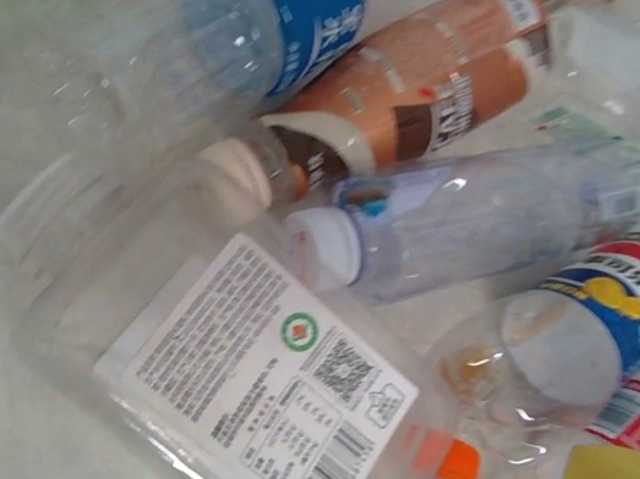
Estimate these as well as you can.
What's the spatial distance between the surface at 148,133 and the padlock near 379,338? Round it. No padlock in view, so I can't say.
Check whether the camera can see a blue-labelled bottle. yes
